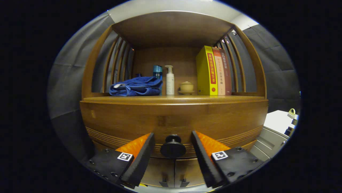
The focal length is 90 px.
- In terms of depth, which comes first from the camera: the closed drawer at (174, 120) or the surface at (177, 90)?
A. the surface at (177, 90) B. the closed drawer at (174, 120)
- B
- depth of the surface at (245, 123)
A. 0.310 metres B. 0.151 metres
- B
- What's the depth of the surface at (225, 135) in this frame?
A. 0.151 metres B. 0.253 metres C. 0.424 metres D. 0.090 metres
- A
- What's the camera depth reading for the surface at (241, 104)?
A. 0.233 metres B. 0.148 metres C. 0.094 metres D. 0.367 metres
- B
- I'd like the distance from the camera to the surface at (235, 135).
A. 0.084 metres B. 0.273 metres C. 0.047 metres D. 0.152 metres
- D
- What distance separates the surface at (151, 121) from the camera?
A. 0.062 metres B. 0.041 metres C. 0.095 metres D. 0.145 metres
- D
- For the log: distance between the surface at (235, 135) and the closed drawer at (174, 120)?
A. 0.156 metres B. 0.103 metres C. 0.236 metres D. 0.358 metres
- A
